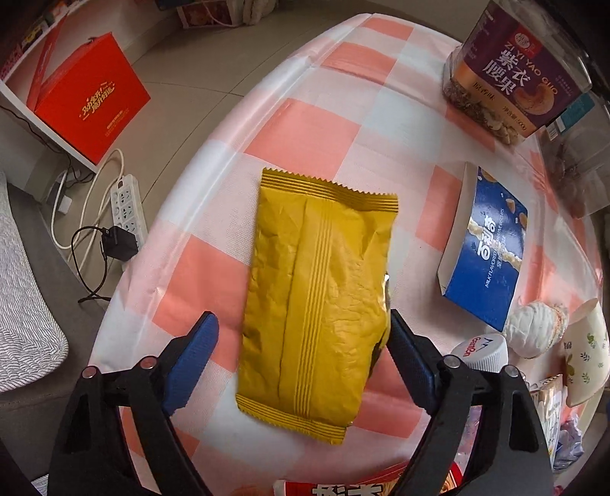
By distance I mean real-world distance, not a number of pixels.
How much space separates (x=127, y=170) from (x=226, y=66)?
1.322ft

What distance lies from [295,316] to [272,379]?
0.102 feet

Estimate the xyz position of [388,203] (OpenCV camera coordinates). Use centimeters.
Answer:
(4.5, -2.4, 11.9)

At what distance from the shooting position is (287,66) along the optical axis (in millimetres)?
152

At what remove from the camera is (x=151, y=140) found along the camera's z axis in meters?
0.444

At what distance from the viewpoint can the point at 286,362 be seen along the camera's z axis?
0.298 feet

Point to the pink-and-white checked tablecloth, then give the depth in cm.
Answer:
(305, 126), 13.7 cm

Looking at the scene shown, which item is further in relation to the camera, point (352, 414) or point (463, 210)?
point (463, 210)

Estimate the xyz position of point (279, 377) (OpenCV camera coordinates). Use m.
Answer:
(-0.011, 0.056, 0.090)

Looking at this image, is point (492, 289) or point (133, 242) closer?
point (492, 289)

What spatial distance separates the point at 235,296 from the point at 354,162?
101mm

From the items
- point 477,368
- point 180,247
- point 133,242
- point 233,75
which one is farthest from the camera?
point 233,75

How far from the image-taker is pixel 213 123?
17.91 inches

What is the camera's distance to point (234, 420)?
0.325 ft

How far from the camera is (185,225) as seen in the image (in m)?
0.120

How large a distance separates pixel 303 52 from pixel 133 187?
42.4 cm

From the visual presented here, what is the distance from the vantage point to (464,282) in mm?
101

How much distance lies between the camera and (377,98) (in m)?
0.145
